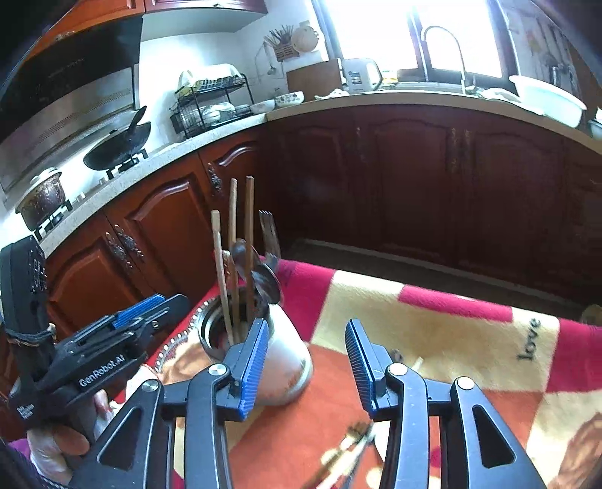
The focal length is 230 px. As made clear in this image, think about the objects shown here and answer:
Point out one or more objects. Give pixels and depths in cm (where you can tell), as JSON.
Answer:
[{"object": "blurred utensil", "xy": [350, 450], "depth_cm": 19.0}, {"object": "white basin", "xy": [546, 97]}, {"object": "pot", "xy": [41, 199]}, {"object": "sink tap", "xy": [463, 67]}, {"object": "fork", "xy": [269, 233], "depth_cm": 21.3}, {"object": "wok", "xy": [120, 146], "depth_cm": 56.3}]

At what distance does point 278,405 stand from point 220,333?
0.117 m

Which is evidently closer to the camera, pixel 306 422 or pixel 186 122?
pixel 306 422

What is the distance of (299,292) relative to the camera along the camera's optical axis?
0.342 m

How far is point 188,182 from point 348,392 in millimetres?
795

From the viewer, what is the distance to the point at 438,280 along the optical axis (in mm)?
910

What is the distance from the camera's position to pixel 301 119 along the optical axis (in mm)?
828

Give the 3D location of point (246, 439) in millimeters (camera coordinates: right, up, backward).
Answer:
(-69, -210, -220)

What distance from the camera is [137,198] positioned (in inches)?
22.39

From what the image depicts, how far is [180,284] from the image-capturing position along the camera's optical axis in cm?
77.8

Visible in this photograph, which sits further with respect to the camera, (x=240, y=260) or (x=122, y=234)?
(x=122, y=234)

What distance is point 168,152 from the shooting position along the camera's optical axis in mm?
597

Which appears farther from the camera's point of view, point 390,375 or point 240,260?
point 240,260

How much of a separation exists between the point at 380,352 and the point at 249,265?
0.149m

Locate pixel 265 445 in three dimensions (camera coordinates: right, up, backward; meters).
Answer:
(-0.046, -0.210, -0.213)

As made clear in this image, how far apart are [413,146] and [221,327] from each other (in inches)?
32.14

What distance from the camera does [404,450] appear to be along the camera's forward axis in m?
0.043

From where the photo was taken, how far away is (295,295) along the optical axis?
34.4cm
